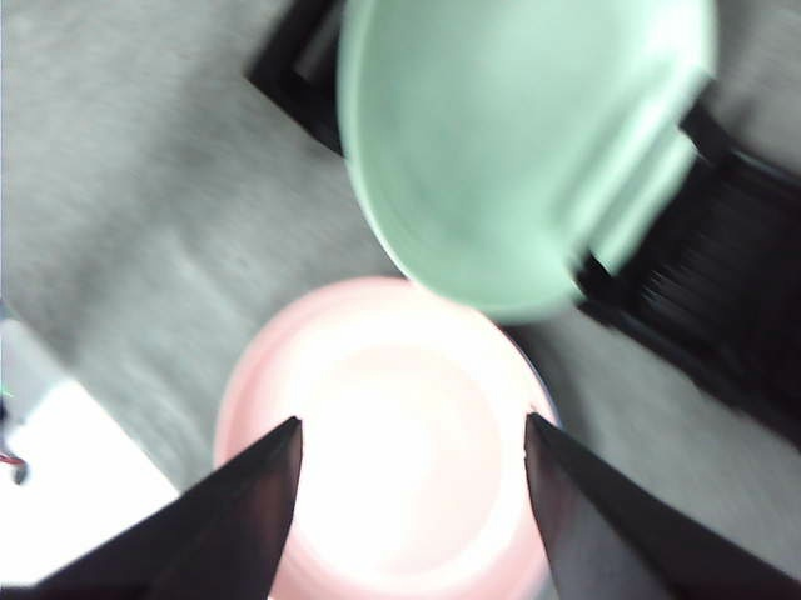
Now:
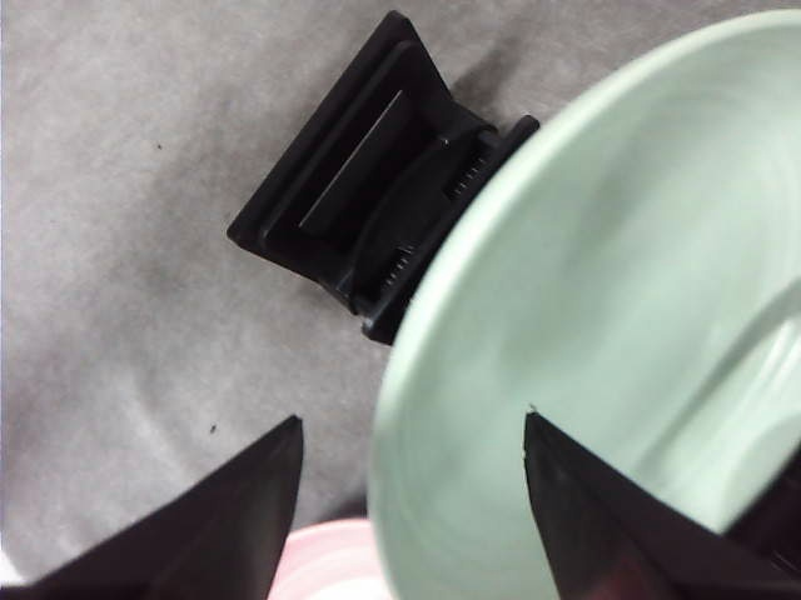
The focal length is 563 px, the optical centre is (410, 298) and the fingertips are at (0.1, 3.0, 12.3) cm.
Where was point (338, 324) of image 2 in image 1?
[331, 169]
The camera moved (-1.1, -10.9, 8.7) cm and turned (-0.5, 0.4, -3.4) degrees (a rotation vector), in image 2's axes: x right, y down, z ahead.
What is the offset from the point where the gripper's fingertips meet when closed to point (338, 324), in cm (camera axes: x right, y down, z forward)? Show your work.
In image 1: (331, 169)
Lens distortion: small
Corrected for the turn = (331, 169) rotated by (0.5, -0.4, 3.4) degrees = (335, 159)
Shift in y = 159 − 324 = -165 px
Pixels from centre = 159 − 298 = -139 px
Depth = (focal length × move down − pixels from centre × move ahead) / shift = (563 × (-10.9) − (-139) × 8.7) / (-165) = (-6136.7 − (-1209.3)) / (-165) = -4927.4 / (-165) = 29.9 cm
Right of the camera = (x − centre x) × depth / focal length = (338 − 410) × 29.9 / 563 = -3.8 cm
Down from the camera = (y − centre y) × depth / focal length = (324 − 298) × 29.9 / 563 = 1.4 cm
Offset = (right, down, depth) − fingertips = (-3.8, 1.4, 29.9) − (0.1, 3.0, 12.3) = (-3.9, -1.6, 17.6) cm
Would the fingertips close on that exact spot? no
